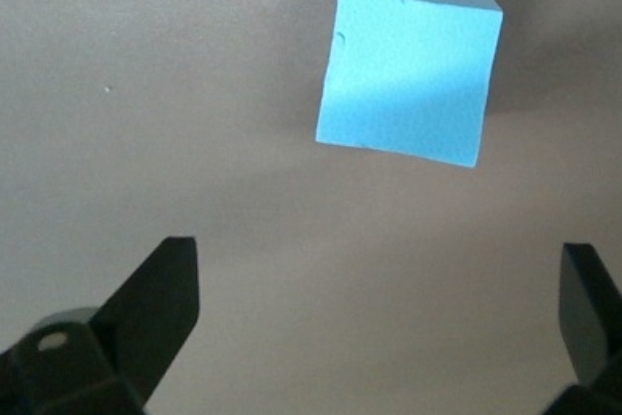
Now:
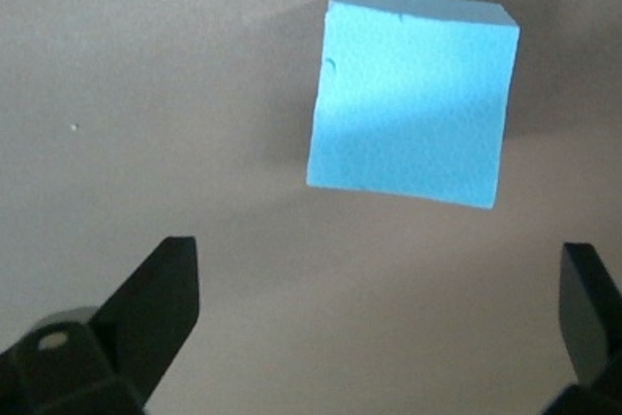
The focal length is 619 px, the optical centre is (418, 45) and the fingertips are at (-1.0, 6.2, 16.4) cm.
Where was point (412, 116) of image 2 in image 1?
[408, 84]
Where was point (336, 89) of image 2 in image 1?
[344, 60]
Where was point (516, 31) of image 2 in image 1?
[500, 15]
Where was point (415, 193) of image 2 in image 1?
[409, 151]
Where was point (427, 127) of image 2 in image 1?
[420, 95]
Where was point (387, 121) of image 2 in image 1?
[386, 88]
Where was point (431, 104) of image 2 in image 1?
[425, 75]
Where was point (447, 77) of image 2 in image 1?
[440, 52]
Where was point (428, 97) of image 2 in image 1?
[423, 69]
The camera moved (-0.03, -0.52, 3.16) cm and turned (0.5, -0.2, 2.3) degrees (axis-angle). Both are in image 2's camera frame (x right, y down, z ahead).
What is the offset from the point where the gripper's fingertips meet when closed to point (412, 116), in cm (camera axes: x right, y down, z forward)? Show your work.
In image 1: (408, 84)
Lens distortion: small
Corrected for the turn = (408, 84) rotated by (-0.5, 0.2, -2.3) degrees = (412, 90)
Disparity in y = 90 − 116 = -26 px
Pixels from centre = 90 − 45 = 45 px
Depth = (focal length × move down − pixels from centre × move ahead) / disparity = (619 × (-0.52) − 45 × 3.16) / (-26) = (-321.88 − 142.2) / (-26) = -464.08 / (-26) = 17.8 cm
Right of the camera = (x − centre x) × depth / focal length = (412 − 418) × 17.8 / 619 = -0.2 cm
Down from the camera = (y − centre y) × depth / focal length = (116 − 45) × 17.8 / 619 = 2.0 cm
Offset = (right, down, depth) − fingertips = (-0.2, 2.0, 17.8) − (-1.0, 6.2, 16.4) = (0.8, -4.2, 1.4) cm
If I closed now, would that point be between the fingertips? no
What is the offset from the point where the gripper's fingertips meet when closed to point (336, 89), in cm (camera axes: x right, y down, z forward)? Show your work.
In image 1: (344, 60)
Lens distortion: small
Corrected for the turn = (344, 60) rotated by (-0.5, 0.2, -2.3) degrees = (347, 68)
Disparity in y = 68 − 89 = -21 px
Pixels from centre = 68 − 45 = 23 px
Depth = (focal length × move down − pixels from centre × move ahead) / disparity = (619 × (-0.52) − 23 × 3.16) / (-21) = (-321.88 − 72.68) / (-21) = -394.56 / (-21) = 18.8 cm
Right of the camera = (x − centre x) × depth / focal length = (336 − 418) × 18.8 / 619 = -2.5 cm
Down from the camera = (y − centre y) × depth / focal length = (89 − 45) × 18.8 / 619 = 1.3 cm
Offset = (right, down, depth) − fingertips = (-2.5, 1.3, 18.8) − (-1.0, 6.2, 16.4) = (-1.5, -4.9, 2.4) cm
If I closed now, would that point be between the fingertips? no
